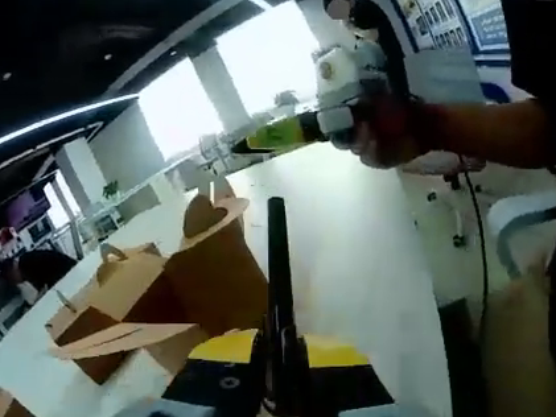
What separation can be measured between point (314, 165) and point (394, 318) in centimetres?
52.7

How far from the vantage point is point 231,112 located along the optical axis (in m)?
4.583

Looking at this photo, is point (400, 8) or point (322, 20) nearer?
point (400, 8)

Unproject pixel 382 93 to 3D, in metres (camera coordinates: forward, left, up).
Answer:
(0.262, -0.111, 0.122)

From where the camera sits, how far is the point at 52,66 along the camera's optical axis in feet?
6.769

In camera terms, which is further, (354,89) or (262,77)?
(262,77)

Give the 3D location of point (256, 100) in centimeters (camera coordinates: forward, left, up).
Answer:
(444.4, 34.8, 180.8)

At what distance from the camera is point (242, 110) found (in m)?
4.544

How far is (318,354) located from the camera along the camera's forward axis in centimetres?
9.2

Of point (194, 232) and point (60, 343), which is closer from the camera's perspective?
point (194, 232)

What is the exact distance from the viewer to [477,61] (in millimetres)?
1652

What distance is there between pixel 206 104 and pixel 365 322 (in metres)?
4.961

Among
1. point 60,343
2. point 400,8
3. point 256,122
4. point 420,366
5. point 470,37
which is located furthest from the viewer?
point 256,122

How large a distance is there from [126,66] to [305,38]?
2887mm

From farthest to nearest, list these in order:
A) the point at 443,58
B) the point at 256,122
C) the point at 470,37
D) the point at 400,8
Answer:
1. the point at 256,122
2. the point at 400,8
3. the point at 470,37
4. the point at 443,58

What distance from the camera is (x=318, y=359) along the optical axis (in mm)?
88

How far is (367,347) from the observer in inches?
7.23

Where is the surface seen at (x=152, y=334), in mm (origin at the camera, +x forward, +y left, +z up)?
(152, 79, -80)

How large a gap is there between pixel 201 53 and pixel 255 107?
1.410 m

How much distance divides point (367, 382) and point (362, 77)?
0.272m

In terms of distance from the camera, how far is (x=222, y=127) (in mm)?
4713

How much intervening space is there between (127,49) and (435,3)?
12.487ft

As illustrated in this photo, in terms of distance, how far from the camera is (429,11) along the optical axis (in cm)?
209.6
